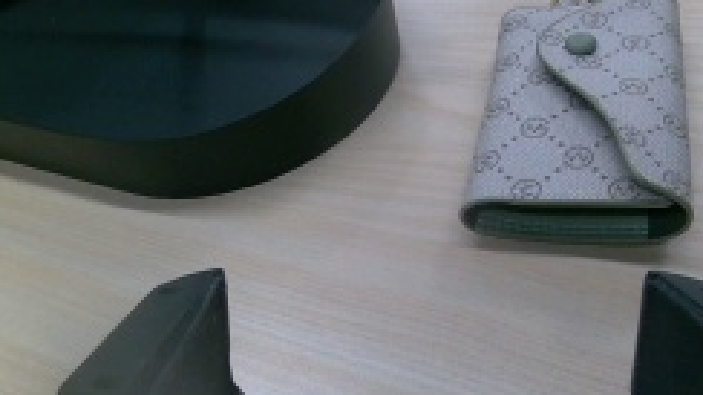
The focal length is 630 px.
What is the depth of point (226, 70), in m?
0.285
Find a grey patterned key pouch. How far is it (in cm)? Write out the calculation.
Position in the image: (583, 160)
Opposite edges: (488, 112), (684, 112)
Span in pixels = 684 - 488 = 196 px
Actual span: about 5.9 cm
Distance = focal length * actual span / span in pixels = 630 * 5.9 / 196 = 19.0 cm
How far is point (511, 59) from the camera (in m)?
0.220
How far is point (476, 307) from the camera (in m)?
0.185
